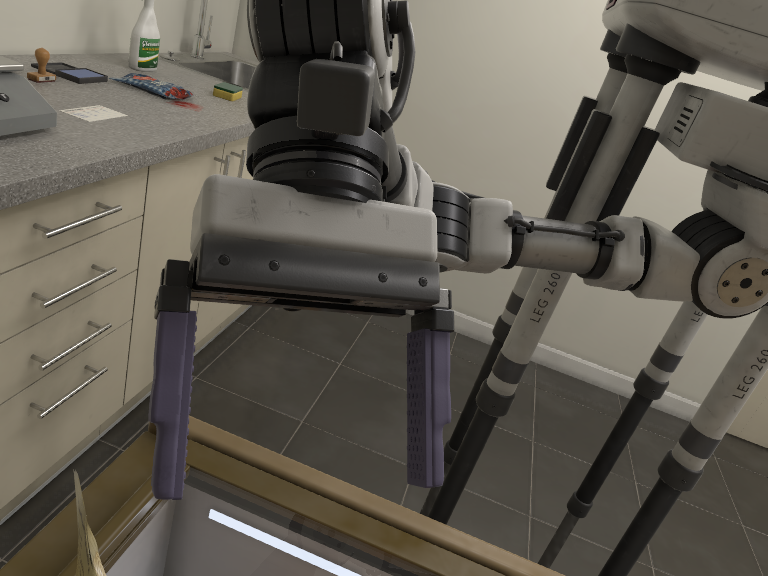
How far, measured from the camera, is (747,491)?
235.9 centimetres

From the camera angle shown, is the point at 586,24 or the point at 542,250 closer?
the point at 542,250

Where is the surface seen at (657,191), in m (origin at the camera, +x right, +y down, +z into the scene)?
(1.122, -0.396, 2.405)

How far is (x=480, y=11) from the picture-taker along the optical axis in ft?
7.629

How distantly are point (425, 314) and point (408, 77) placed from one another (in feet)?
0.398

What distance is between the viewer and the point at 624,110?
30.12 inches

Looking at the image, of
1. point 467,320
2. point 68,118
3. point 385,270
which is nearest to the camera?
point 385,270

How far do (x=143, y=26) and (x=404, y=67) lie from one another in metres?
1.749

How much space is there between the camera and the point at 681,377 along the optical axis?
267.0 centimetres

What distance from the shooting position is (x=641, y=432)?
99.44 inches

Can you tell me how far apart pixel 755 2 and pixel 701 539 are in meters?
1.972

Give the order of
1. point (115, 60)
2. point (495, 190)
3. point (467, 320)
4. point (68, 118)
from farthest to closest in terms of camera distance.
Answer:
1. point (467, 320)
2. point (495, 190)
3. point (115, 60)
4. point (68, 118)

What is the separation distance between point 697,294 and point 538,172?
191.2cm

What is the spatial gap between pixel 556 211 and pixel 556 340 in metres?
2.034

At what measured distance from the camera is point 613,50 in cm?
95.6

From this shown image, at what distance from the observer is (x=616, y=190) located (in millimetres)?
806

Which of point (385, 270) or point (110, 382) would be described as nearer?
point (385, 270)

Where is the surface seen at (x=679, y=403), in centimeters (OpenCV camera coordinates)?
(136.3, 53.3, 270.4)

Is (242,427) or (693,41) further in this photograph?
(242,427)

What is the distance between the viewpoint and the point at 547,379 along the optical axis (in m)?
2.700

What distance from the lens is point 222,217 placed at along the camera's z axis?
243 millimetres

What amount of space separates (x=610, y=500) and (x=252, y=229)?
7.086 feet

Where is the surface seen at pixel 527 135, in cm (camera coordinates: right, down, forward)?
(60.0, -63.8, 245.3)
